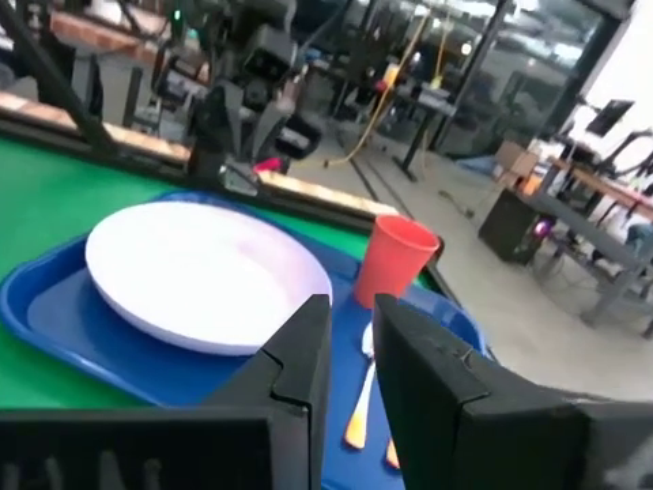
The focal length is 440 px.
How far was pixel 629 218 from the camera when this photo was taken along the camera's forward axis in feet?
10.657

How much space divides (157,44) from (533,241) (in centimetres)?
303.1

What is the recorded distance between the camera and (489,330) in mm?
2489

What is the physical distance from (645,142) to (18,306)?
4211 mm

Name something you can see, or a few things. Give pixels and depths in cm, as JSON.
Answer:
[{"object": "cup", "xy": [397, 259], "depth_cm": 50.6}]

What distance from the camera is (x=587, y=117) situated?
13.367 feet

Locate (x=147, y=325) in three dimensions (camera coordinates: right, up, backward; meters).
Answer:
(-0.141, -0.064, -0.347)

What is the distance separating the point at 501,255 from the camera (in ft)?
11.707

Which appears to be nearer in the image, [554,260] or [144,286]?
[144,286]

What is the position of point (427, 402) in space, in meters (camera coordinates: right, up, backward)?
(0.017, -0.026, -0.073)

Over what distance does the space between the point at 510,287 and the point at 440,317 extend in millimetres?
2776

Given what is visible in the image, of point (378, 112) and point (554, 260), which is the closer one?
point (554, 260)

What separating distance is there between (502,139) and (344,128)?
197.7 centimetres

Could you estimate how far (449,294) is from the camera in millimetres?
645

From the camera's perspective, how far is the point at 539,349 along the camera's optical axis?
248.9 centimetres

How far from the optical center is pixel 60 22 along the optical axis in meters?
1.451

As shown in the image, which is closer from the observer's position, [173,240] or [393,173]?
[173,240]

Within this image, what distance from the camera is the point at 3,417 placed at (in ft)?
0.108
